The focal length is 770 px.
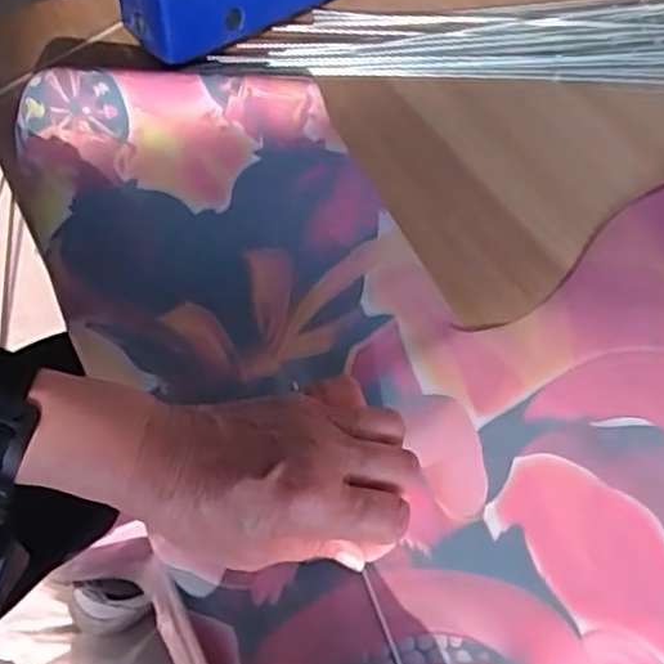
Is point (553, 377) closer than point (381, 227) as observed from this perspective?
Yes

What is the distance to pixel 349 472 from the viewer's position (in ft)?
1.080

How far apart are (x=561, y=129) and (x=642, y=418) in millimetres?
213

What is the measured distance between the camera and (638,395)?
41.1cm

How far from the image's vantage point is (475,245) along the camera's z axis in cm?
46.7

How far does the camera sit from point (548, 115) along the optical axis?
0.526 m

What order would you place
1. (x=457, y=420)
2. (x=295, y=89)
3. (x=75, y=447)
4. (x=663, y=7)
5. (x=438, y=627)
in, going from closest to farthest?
(x=75, y=447)
(x=438, y=627)
(x=457, y=420)
(x=295, y=89)
(x=663, y=7)

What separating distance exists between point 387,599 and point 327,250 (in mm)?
198

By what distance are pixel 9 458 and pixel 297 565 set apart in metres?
0.137

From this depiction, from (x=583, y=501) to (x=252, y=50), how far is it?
372 mm

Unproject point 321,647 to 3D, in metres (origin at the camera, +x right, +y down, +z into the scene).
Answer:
(-0.005, 0.139, 0.345)

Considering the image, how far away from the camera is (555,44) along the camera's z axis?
0.560 m

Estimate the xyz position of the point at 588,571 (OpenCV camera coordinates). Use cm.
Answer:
(11.9, 11.1, 36.7)

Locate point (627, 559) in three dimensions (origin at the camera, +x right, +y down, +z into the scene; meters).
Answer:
(0.138, 0.106, 0.371)

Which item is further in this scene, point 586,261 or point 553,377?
point 586,261

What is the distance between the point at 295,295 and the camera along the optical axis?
44.2 cm

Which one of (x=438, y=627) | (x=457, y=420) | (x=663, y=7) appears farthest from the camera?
(x=663, y=7)

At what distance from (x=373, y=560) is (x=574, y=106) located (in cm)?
34.5

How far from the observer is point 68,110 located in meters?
0.495

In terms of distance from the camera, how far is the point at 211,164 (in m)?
0.494

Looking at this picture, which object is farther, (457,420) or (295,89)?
(295,89)

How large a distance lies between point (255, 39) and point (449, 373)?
295mm

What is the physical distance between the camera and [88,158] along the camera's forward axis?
496 mm
